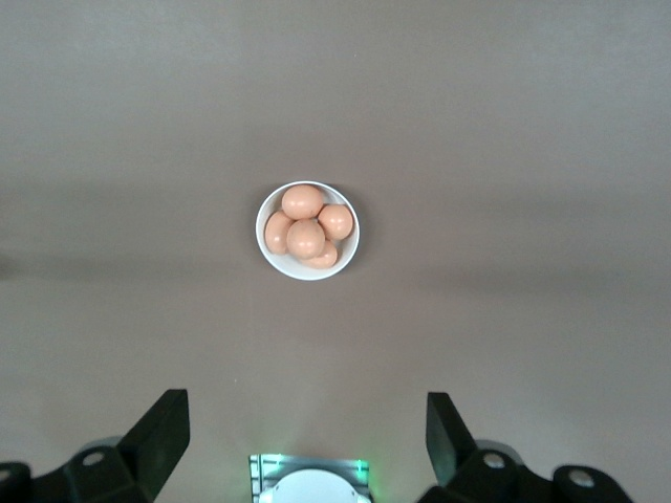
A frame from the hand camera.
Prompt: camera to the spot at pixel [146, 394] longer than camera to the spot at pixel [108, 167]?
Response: yes

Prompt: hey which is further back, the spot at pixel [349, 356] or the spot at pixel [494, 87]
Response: The spot at pixel [349, 356] is further.

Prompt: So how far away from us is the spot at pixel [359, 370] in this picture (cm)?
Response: 58.9 centimetres.

